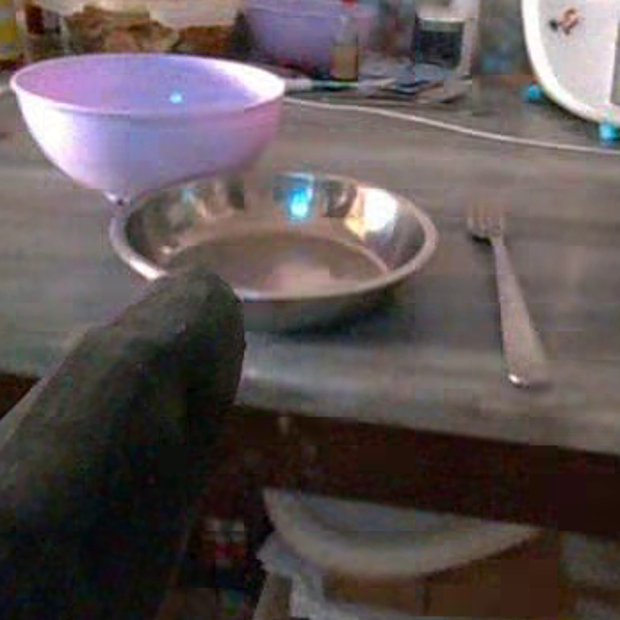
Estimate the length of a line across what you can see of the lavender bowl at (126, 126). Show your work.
Actual size ~ 12.3 cm
Edges: (27, 126), (278, 126)
Size in pixels = 278 - 27 = 251 px
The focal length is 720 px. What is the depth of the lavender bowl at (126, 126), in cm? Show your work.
Depth = focal length * actual size / size in pixels = 720 * 12.3 / 251 = 35.3 cm
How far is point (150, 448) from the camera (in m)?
0.07
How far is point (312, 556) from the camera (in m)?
0.69
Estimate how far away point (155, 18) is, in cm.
62.5
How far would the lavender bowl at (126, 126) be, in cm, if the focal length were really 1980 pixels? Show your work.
Depth = focal length * actual size / size in pixels = 1980 * 12.3 / 251 = 97.0 cm
